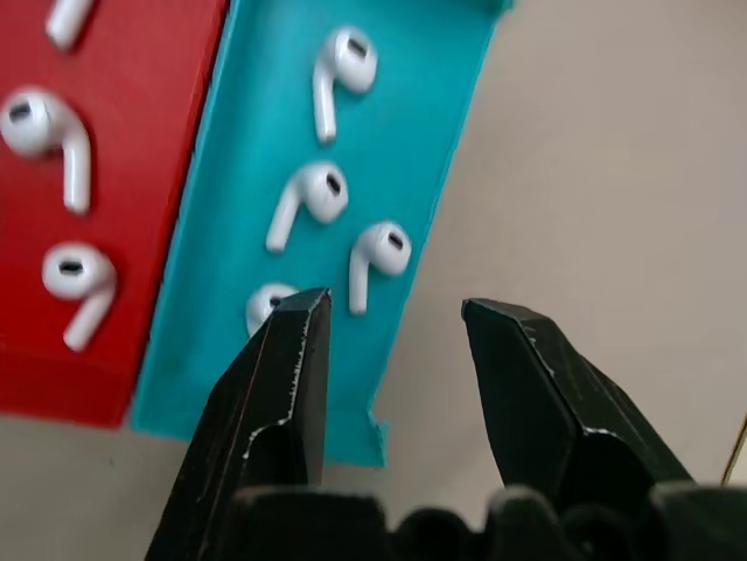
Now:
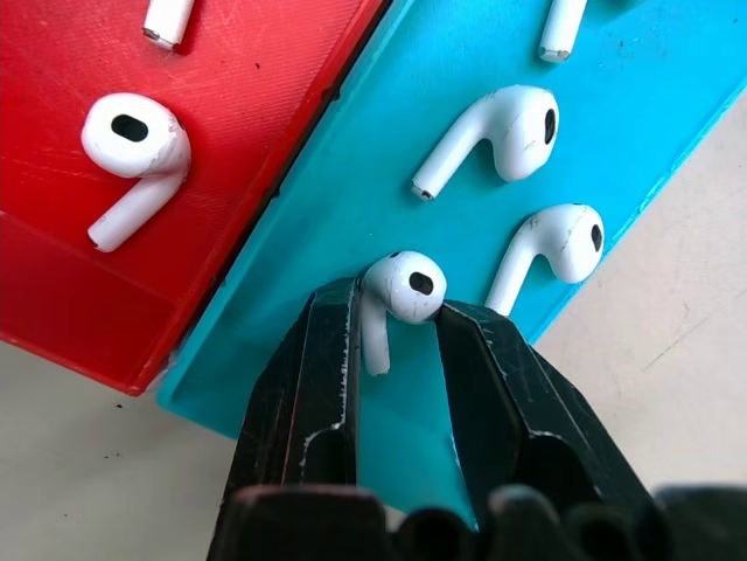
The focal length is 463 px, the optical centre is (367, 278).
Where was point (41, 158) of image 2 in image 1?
[19, 302]
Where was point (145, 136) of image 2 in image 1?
[82, 267]
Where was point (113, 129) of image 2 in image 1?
[61, 270]
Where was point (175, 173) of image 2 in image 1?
[109, 285]
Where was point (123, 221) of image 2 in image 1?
[83, 326]
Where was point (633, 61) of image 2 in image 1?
[384, 124]
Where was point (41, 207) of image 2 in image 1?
[27, 334]
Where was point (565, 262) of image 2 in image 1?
[383, 263]
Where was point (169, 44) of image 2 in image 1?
[82, 210]
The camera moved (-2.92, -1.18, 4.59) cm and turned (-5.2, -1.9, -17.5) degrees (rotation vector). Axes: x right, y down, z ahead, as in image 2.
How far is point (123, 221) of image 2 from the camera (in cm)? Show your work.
Same point in image 1: (83, 326)
Lens distortion: small
With the camera's turn undone = (83, 326) rotated by (5.2, 1.9, 17.5) degrees = (108, 200)
Parallax in y = 200 - 221 = -21 px
Pixels from centre = 200 - 278 = -78 px
Depth = (focal length * move down - pixels from centre * move ahead) / parallax = (463 * (-1.18) - (-78) * 4.59) / (-21) = (-546.34 - (-358.02)) / (-21) = -188.32 / (-21) = 9.0 cm
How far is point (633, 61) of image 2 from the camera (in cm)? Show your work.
Same point in image 1: (384, 124)
Lens distortion: small
With the camera's turn undone = (384, 124) rotated by (5.2, 1.9, 17.5) degrees = (454, 91)
Parallax in x = 454 - 633 = -179 px
Pixels from centre = 454 - 367 = 87 px
Depth = (focal length * move right - pixels from centre * move ahead) / parallax = (463 * (-2.92) - 87 * 4.59) / (-179) = (-1351.96 - 399.33) / (-179) = -1751.29 / (-179) = 9.8 cm
